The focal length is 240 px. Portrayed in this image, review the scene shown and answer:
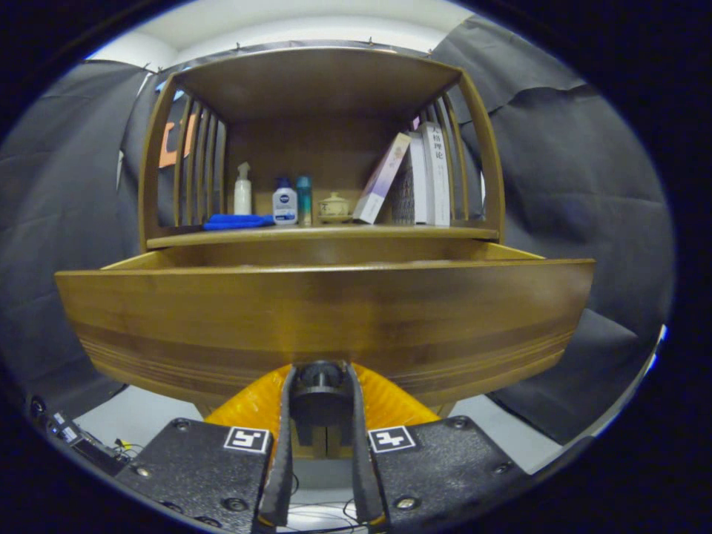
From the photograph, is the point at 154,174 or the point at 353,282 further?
the point at 154,174

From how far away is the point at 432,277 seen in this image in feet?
0.452

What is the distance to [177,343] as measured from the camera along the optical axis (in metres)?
0.126

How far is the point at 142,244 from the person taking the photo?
9.36 inches

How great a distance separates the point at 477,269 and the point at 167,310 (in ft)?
0.679

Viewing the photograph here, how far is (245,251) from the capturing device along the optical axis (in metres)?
0.304

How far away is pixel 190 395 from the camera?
135 mm

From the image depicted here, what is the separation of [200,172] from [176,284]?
48.0 centimetres

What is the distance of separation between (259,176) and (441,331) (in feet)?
2.115

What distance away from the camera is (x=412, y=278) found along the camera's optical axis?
5.37 inches

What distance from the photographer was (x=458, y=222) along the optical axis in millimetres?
429

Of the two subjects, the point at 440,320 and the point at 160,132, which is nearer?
the point at 440,320

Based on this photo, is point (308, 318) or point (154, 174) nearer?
point (308, 318)

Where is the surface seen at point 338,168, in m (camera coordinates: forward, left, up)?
(0.614, 0.041, 0.314)

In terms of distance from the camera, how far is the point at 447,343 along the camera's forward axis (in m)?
0.152

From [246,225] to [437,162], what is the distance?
430 mm

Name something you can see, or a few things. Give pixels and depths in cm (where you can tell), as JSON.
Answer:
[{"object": "small lidded jar", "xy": [333, 206], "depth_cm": 56.6}, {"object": "wooden drawer", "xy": [326, 316], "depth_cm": 13.5}, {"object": "blue cloth", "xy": [236, 220], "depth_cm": 46.3}, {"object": "dark round drawer knob", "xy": [319, 377]}, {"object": "white pump bottle", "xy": [242, 190], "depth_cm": 54.3}, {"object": "teal tube", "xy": [304, 199], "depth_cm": 59.1}]

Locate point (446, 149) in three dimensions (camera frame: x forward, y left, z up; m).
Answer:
(0.425, -0.202, 0.285)
